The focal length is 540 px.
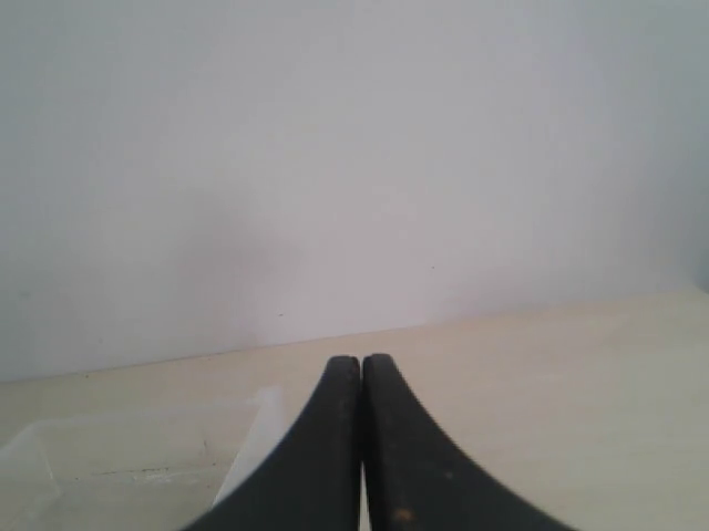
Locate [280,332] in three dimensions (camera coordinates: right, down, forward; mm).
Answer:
(-96, 119, 730)

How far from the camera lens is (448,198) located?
2.166ft

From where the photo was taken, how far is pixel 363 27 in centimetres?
59.2

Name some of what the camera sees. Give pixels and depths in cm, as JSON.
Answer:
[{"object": "box", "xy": [133, 441], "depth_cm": 50.2}]

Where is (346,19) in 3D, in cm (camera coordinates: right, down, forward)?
(-0.7, -24.1, 58.9)

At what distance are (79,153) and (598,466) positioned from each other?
2.046ft

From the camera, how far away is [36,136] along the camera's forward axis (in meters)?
0.639

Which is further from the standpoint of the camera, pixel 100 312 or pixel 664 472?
pixel 100 312

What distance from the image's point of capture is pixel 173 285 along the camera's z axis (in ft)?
2.321

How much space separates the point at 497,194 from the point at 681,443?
0.320 meters

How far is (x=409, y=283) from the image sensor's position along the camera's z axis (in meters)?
0.702

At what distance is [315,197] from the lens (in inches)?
26.02

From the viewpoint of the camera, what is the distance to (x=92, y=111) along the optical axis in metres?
0.627

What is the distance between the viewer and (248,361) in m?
0.703

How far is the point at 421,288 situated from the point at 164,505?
38.1 cm

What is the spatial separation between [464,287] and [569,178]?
0.182m

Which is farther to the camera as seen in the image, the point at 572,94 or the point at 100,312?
the point at 100,312

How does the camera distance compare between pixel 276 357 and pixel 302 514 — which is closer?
pixel 302 514
